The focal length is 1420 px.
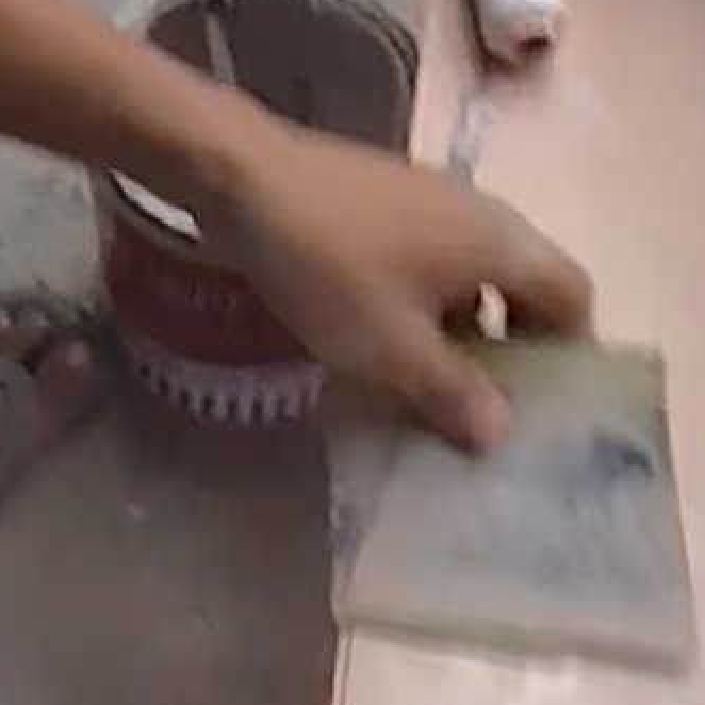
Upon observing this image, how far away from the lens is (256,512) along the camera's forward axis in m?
0.792

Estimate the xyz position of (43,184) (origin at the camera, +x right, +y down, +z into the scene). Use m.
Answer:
(-0.192, -0.104, 0.865)

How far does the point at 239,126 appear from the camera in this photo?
0.415 m

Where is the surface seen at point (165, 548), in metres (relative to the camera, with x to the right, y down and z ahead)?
(-0.103, 0.107, 0.786)

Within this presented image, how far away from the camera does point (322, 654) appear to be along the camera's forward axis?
75.5 cm

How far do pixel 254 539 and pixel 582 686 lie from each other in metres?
0.328

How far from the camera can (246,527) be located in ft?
2.590

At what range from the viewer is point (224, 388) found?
78.5cm

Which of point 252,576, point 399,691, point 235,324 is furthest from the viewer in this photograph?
point 252,576

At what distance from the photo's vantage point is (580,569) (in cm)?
49.2

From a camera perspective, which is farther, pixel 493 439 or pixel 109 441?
pixel 109 441

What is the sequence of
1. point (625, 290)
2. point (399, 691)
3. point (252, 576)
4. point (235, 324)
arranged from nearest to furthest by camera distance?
point (399, 691)
point (625, 290)
point (235, 324)
point (252, 576)

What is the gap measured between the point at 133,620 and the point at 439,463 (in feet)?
1.088

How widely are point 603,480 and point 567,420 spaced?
23 millimetres

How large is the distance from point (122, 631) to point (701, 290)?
0.374 meters

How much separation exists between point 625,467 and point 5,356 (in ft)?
1.286

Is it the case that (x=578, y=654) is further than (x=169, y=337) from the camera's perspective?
No

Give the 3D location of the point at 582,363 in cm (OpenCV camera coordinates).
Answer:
(7.8, 0.3, 49.0)

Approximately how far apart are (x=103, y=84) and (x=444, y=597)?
20.9cm

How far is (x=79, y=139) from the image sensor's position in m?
0.418

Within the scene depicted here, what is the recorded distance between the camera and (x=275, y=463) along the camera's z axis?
0.801 metres

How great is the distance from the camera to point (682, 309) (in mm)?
553

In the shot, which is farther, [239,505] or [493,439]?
[239,505]
